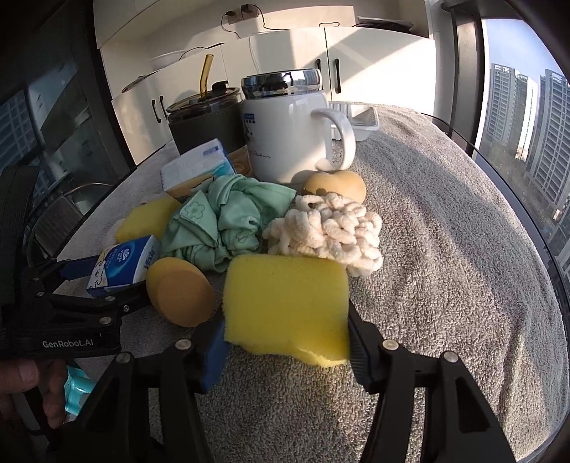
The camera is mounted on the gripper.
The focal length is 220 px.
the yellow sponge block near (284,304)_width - 0.059 m
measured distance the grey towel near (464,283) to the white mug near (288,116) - 0.192 m
